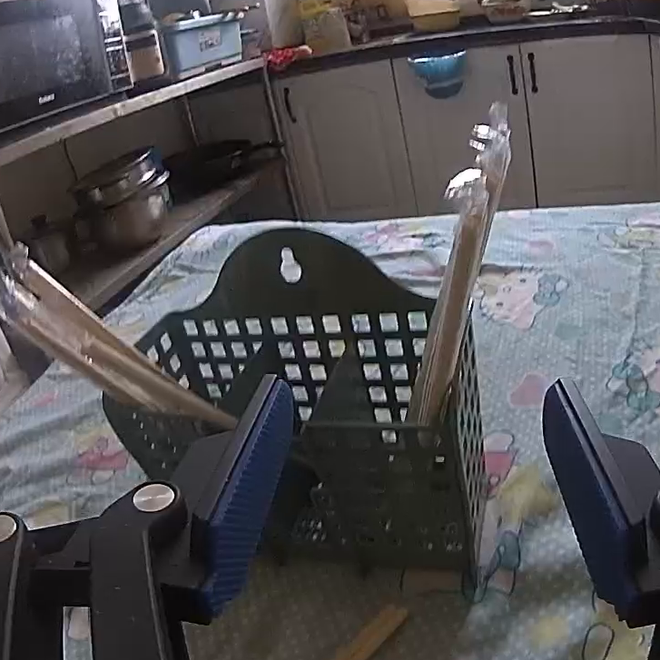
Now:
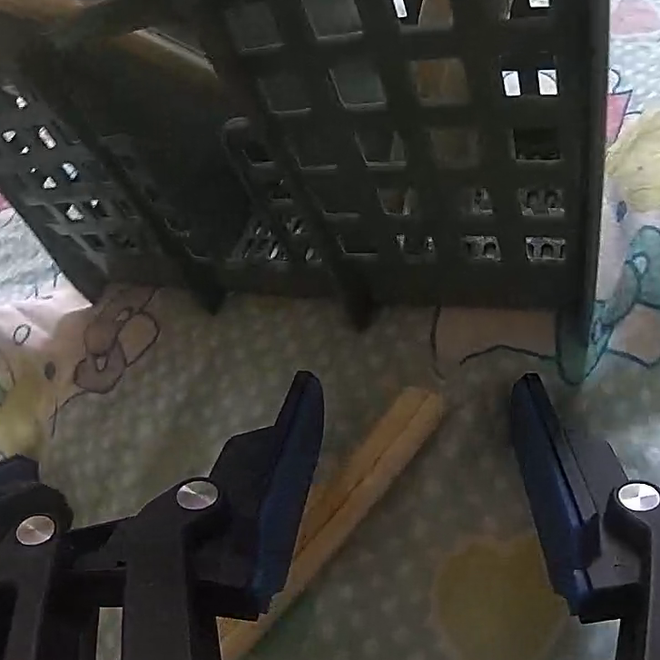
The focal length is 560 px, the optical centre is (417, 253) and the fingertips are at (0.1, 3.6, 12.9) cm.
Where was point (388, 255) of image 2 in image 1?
[379, 544]
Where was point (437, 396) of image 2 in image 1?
[403, 609]
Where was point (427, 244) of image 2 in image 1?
[397, 541]
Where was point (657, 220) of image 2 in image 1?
[514, 528]
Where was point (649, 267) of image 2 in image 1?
[506, 551]
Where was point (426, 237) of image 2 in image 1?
[397, 538]
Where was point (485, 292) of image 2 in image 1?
[425, 563]
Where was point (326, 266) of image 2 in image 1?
[350, 548]
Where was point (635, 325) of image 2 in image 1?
[499, 577]
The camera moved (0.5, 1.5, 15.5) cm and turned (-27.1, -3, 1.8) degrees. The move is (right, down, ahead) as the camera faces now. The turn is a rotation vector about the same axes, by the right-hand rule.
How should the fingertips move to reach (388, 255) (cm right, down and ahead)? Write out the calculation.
Same point in image 1: (379, 544)
Lens distortion: too large to triangulate
Depth ~ 12.9 cm
Right of the camera = (x - centre x) * depth / focal length = (388 - 417) * 12.9 / 560 = -0.7 cm
Down from the camera = (y - centre y) * depth / focal length = (255 - 253) * 12.9 / 560 = 0.0 cm
Offset = (right, down, depth) - fingertips = (-0.7, 0.0, 12.9) - (0.1, 3.6, 12.9) = (-0.8, -3.6, 0.0) cm
Is that point where the fingertips would close? no
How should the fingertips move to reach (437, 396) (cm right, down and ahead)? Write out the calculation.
Same point in image 1: (403, 609)
Lens distortion: too large to triangulate
Depth ~ 12.2 cm
Right of the camera = (x - centre x) * depth / focal length = (437 - 417) * 12.2 / 560 = 0.4 cm
Down from the camera = (y - centre y) * depth / focal length = (396 - 253) * 12.2 / 560 = 3.1 cm
Offset = (right, down, depth) - fingertips = (0.4, 3.1, 12.2) - (0.1, 3.6, 12.9) = (0.3, -0.5, -0.7) cm
Is that point where the fingertips would close? yes
